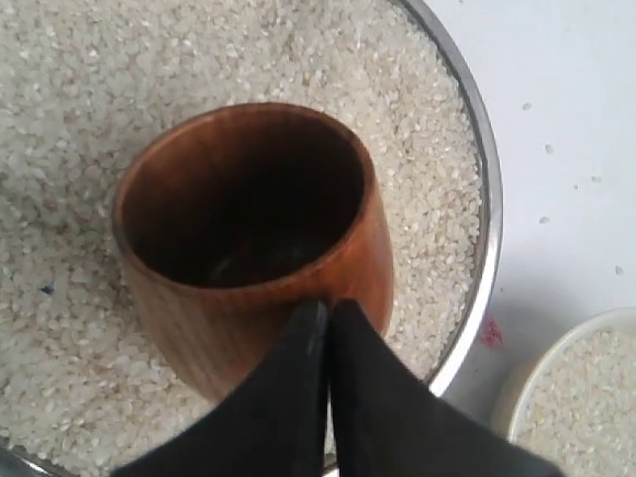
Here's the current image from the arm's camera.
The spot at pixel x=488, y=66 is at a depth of 27.9 cm.
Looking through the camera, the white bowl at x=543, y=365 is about 21.1 cm away.
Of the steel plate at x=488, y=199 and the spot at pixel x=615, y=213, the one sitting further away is the spot at pixel x=615, y=213.
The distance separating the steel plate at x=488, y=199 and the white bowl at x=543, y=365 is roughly 7.1 cm.
